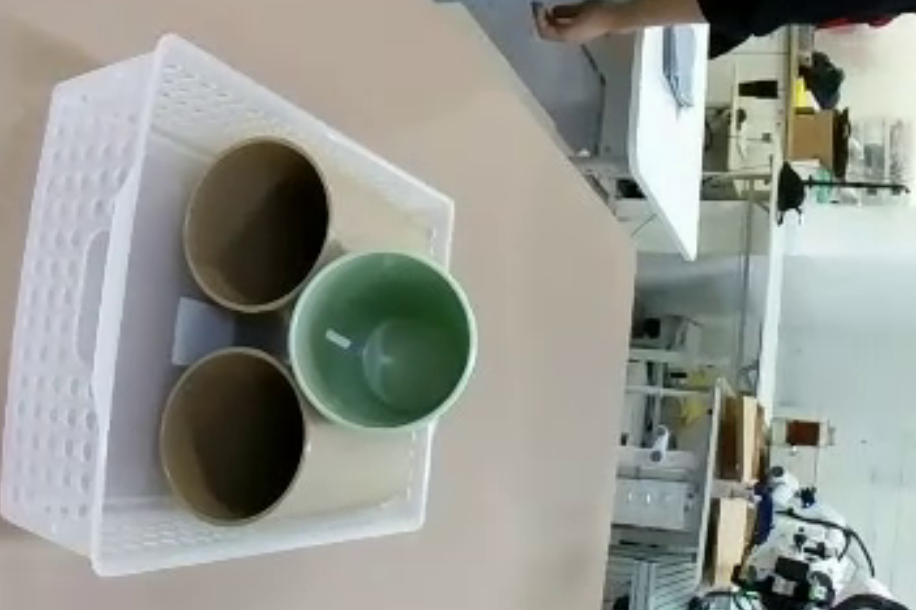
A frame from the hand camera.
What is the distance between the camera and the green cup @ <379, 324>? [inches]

The camera is 18.2 in from the green cup @ <379, 324>.

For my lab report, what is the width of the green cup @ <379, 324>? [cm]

About 8.6 cm.

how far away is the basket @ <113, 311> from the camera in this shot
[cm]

It's 33.0 cm away.

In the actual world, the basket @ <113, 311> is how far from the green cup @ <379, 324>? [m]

0.155 m

